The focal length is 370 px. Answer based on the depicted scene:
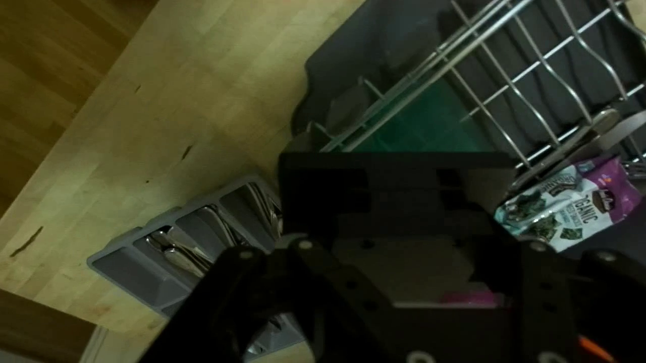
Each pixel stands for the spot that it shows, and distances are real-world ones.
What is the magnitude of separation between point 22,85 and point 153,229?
1.213 m

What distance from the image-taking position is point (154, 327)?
61.2 cm

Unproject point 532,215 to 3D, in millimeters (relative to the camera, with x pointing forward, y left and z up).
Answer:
(387, -215, -34)

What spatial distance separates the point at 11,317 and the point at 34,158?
99.5 centimetres

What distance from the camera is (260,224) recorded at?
1.516 feet

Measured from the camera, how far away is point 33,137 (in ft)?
4.461

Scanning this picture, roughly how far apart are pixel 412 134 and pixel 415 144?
0.043 feet

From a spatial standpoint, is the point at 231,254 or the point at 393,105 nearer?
the point at 231,254

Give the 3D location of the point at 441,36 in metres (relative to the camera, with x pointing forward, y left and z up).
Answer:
(0.342, -0.107, 0.135)

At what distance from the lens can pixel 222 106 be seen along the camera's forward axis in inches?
15.43

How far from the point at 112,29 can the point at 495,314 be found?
1378mm

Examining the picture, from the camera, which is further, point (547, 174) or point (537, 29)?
point (547, 174)

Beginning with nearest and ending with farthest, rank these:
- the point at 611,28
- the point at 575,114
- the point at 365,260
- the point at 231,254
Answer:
the point at 231,254, the point at 365,260, the point at 611,28, the point at 575,114

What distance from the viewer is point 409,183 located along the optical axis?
15.0 cm

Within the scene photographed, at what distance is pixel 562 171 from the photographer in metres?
0.385

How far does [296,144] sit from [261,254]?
204 millimetres

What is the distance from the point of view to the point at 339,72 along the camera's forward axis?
36.2 centimetres

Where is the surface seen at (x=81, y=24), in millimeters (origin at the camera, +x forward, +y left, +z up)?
(1145, 757, 489)

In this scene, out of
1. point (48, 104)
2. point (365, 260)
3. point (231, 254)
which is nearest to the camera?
point (231, 254)

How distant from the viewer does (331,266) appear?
104mm

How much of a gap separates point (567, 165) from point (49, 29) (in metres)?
1.419

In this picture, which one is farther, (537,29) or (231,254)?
(537,29)

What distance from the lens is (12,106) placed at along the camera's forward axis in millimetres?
1282
